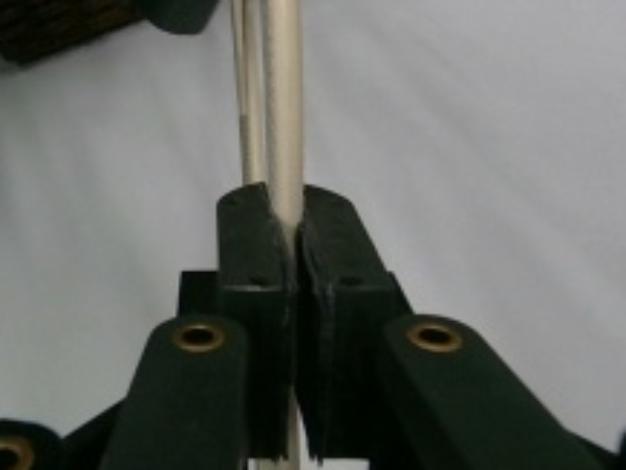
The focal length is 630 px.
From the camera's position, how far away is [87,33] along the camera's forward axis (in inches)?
14.44

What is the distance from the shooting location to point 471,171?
0.978 feet

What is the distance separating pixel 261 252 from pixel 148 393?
3.1 centimetres

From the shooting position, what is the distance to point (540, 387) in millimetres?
238

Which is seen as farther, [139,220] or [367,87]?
[367,87]

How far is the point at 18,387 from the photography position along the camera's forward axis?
0.794 feet

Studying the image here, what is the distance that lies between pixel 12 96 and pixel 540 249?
11.59 inches

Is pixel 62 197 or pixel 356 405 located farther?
pixel 62 197

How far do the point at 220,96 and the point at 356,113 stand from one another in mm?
75

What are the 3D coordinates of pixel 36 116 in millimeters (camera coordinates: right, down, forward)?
(-158, -68, 337)

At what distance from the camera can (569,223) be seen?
0.279 m

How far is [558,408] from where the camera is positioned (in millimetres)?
234

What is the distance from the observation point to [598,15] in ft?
1.174

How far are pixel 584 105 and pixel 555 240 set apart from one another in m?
0.085

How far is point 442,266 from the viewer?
269mm

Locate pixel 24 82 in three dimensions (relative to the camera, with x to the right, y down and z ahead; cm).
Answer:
(-17.5, -9.3, 35.5)

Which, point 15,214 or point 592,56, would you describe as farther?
point 592,56

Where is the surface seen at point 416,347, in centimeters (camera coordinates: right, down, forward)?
(1.1, 1.2, 7.3)

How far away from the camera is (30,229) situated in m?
0.289

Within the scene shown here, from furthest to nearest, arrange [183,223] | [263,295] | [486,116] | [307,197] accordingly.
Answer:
[486,116]
[183,223]
[307,197]
[263,295]

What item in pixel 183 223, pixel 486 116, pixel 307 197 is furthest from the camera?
pixel 486 116

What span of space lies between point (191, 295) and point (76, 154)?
256mm

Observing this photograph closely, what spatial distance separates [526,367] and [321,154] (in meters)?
0.131
